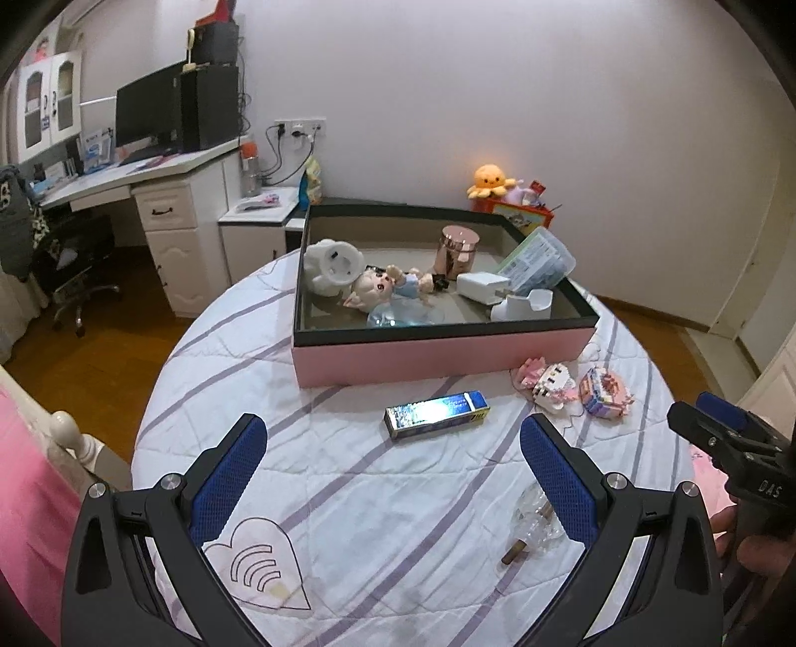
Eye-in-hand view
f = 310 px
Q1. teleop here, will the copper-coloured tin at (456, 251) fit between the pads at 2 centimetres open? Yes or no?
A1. No.

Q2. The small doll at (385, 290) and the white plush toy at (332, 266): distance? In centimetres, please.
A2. 5.4 centimetres.

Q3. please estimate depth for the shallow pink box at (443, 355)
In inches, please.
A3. 9.4 inches.

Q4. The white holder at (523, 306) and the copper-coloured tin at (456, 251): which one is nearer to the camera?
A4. The white holder.

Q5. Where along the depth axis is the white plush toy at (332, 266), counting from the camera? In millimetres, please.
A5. 265 millimetres.

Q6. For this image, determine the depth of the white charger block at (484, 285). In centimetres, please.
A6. 29.7 centimetres.

